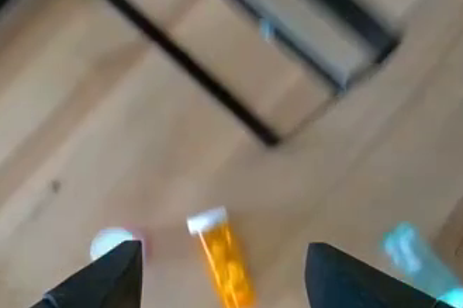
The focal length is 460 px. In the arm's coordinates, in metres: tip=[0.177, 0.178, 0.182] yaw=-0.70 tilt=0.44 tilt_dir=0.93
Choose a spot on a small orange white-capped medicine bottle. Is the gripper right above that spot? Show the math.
Small orange white-capped medicine bottle: at (222, 262)
Spot straight below the gripper: (215, 240)
Offset right in the image: about 0.004 m
Offset up in the image: about -0.015 m
Image right, in the arm's axes = (cos(yaw), sin(yaw)) = (cos(-0.70), sin(-0.70)) = (0.765, -0.644)
Image up, in the arm's axes = (-sin(yaw), cos(yaw)) = (0.644, 0.765)
Move = offset right * image right + offset up * image up = 0.004 * (0.765, -0.644) + (-0.015) * (0.644, 0.765) = (-0.007, -0.014) m
New position = tip + move = (0.177, 0.178) + (-0.007, -0.014) = (0.170, 0.164) m
Distance to move = sqrt((-0.007)^2 + (-0.014)^2) = 0.016 m
Lined up (within 0.02 m)? 0.016 < 0.02, so yes
